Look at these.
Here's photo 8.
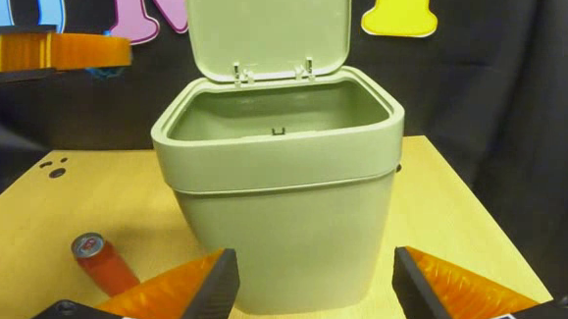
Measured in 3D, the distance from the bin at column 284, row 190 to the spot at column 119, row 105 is 24.0 inches.
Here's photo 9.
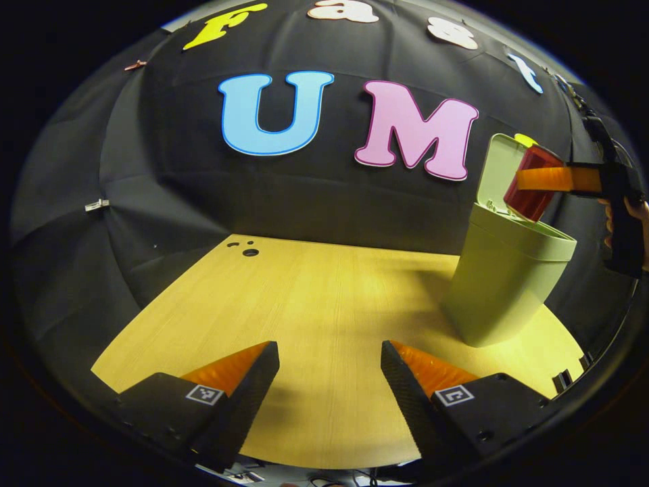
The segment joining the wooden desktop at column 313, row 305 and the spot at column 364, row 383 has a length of 8.9 inches.
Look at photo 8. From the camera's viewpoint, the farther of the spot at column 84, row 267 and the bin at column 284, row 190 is the spot at column 84, row 267.
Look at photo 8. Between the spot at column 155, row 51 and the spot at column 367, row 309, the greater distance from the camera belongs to the spot at column 155, row 51.
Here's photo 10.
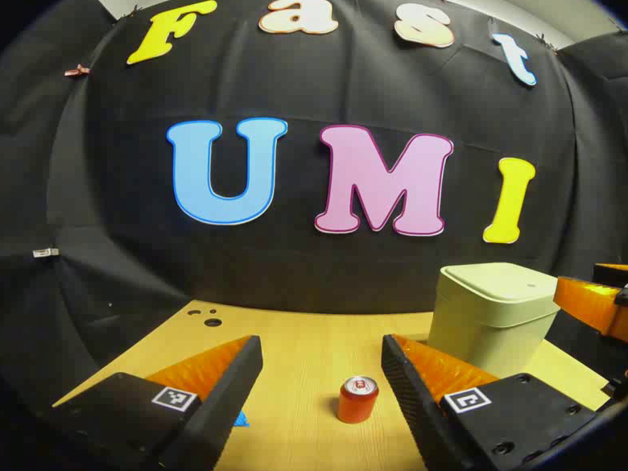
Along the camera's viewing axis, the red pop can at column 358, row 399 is 12.7 inches out.
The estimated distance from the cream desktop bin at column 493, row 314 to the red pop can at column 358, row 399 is 9.8 inches.
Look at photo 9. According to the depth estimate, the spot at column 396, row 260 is 26.7 inches from the camera.
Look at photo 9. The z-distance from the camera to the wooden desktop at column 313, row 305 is 17.9 inches.
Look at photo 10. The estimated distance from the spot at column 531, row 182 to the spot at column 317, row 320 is 34.4 inches.
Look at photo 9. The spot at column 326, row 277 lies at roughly 22.1 inches from the camera.
